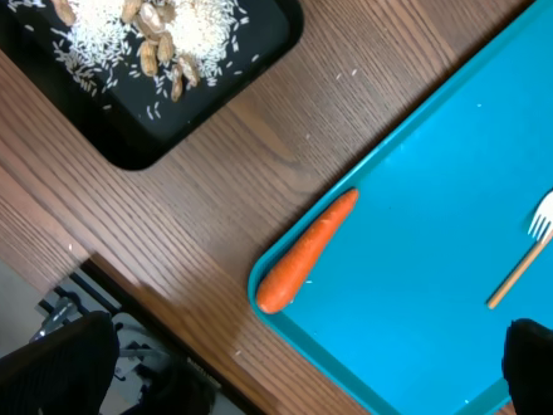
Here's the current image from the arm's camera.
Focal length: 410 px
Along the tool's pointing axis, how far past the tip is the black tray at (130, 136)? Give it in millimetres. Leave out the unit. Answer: 255
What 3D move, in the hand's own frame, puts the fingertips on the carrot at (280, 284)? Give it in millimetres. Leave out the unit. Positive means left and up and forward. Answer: [27, -161, 215]
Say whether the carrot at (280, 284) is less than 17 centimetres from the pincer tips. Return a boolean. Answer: false
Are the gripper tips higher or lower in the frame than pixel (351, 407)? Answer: higher
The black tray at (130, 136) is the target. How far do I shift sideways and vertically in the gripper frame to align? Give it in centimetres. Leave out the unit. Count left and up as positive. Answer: [15.3, -3.8]
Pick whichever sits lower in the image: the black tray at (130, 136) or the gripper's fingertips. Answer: the gripper's fingertips
